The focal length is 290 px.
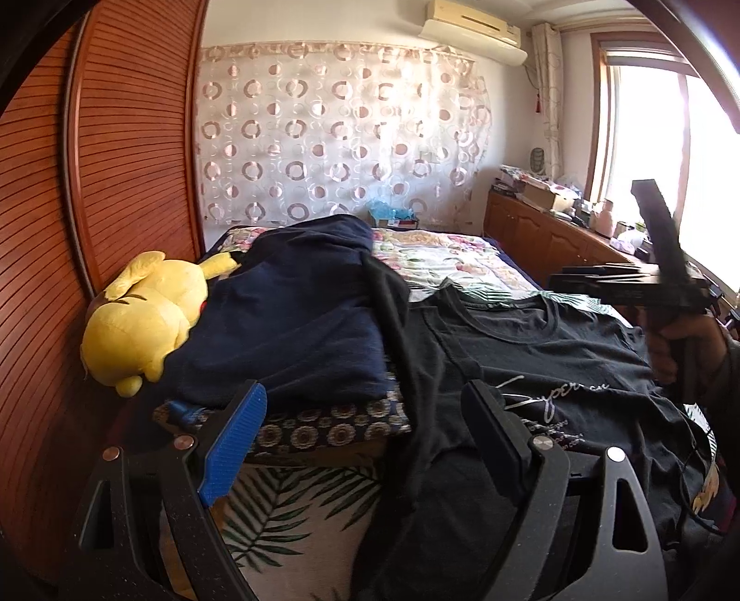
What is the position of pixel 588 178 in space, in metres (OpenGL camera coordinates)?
(1.566, 0.923, -1.368)

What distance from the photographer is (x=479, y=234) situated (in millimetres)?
2172

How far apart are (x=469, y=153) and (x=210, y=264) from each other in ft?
6.500

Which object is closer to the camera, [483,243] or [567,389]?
[567,389]

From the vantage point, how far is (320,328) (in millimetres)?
232

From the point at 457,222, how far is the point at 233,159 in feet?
5.734

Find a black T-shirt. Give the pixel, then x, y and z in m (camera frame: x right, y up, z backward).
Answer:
(532, 365), at (0.201, -0.065, -0.295)

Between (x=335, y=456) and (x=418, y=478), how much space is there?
0.194 ft

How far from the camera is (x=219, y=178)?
1717 mm

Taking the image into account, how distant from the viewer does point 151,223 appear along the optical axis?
697 mm

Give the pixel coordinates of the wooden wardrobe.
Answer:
(107, 162)

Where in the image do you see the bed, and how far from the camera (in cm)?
[444, 264], 120.0 cm

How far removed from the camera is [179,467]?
5.6cm

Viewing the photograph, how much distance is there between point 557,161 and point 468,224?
0.924 meters

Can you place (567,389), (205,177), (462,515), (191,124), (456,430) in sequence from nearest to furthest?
(462,515) < (456,430) < (567,389) < (191,124) < (205,177)

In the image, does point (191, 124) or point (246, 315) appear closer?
point (246, 315)

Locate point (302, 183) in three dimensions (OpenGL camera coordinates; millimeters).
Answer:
(-431, 895, -1842)

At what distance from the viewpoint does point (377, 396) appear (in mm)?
183

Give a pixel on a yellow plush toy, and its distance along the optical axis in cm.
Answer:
(144, 319), 41.8 cm

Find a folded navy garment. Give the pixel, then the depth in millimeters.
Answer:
(296,305), 258 millimeters

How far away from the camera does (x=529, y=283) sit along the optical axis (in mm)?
1115

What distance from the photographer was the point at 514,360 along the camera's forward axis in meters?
0.303

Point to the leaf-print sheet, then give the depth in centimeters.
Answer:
(278, 509), 16.1 centimeters
